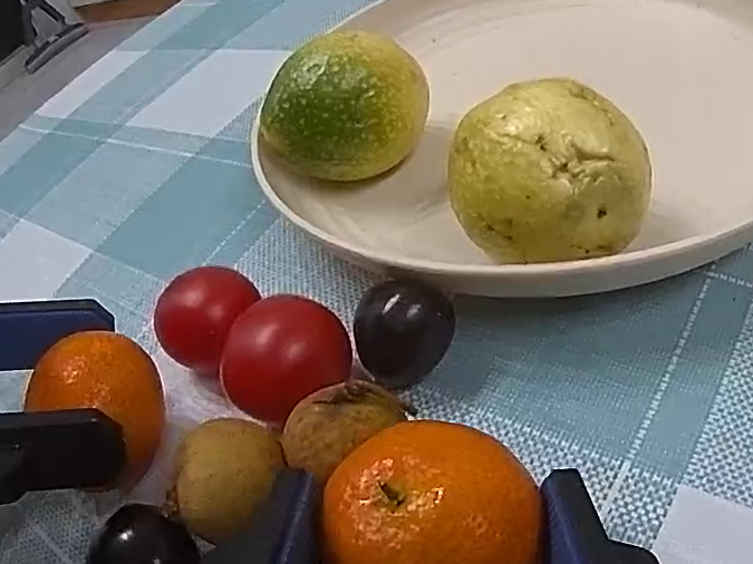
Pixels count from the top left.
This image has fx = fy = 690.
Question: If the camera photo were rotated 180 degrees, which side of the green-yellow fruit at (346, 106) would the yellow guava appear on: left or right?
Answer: left

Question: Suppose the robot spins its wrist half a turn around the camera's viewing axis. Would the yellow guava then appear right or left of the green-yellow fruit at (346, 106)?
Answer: left

